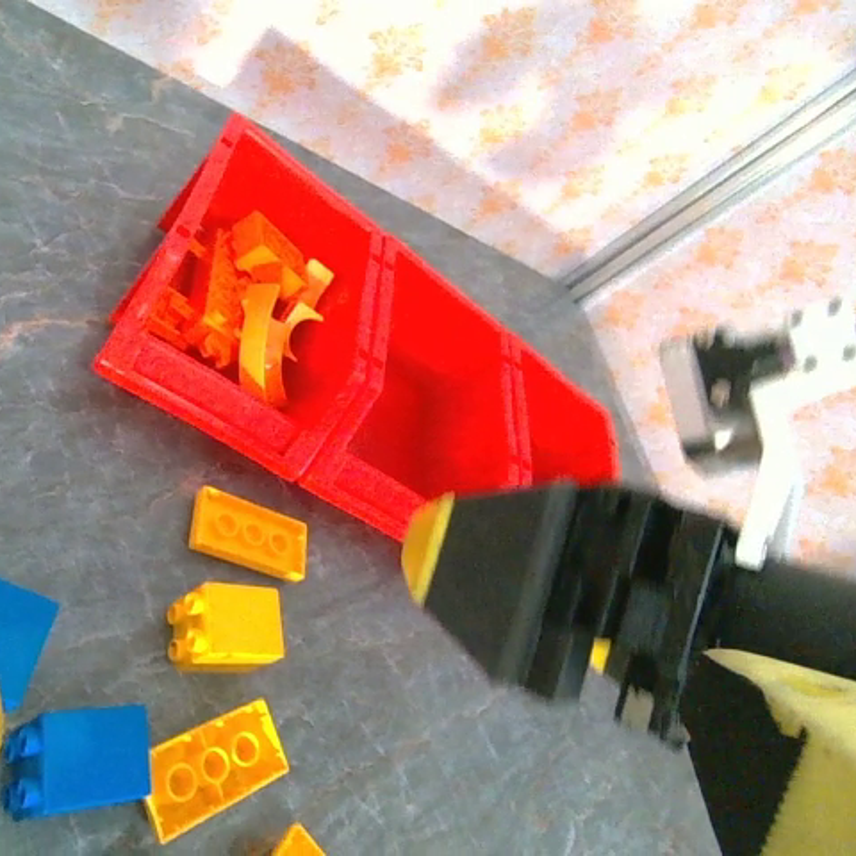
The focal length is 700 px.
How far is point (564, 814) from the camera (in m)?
0.426
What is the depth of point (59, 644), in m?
0.285
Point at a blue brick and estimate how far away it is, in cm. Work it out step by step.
Position in the image: (77, 758)
Edge pixels: (9, 769), (149, 751)
Apparent span = √((149 − 9)² + (769 − 751)²) = 141 px
True span ≈ 5.0 cm
Depth = focal length × true span ÷ apparent span = 700 × 5.0 ÷ 141 = 24.8 cm
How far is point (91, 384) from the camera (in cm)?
35.4
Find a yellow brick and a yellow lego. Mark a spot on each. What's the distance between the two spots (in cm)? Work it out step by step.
Yellow brick: pixel (227, 625), depth ≈ 30.3 cm
Yellow lego: pixel (207, 767), depth ≈ 28.2 cm
Offset across the image ≈ 5.3 cm
Depth offset = 30.3 − 28.2 = 2.1 cm
Straight-line distance = √(offset across the image² + depth offset²) = √(5.3² + 2.1²) = 5.7 cm
